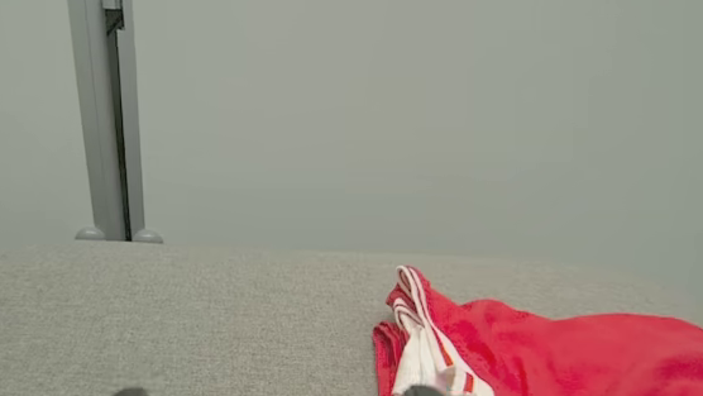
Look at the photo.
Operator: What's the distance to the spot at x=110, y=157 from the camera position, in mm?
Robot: approximately 764 mm
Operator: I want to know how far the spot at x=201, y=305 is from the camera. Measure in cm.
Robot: approximately 35.4 cm
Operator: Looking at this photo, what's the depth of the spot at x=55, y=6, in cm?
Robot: approximately 70.7 cm
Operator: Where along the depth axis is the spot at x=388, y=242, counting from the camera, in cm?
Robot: approximately 83.4 cm
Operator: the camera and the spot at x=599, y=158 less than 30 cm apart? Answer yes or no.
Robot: no
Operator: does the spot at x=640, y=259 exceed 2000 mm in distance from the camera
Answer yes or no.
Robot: no
